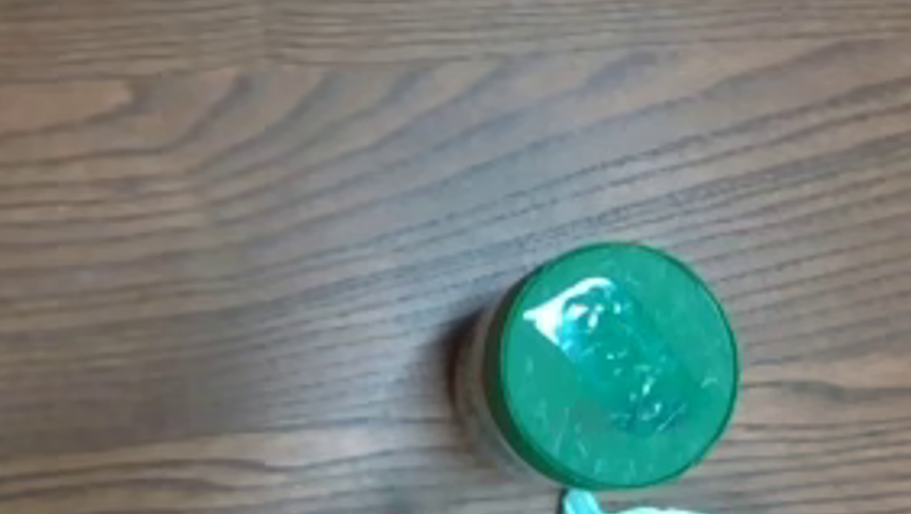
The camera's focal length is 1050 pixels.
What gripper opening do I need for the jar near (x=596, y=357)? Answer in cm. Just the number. 6.8
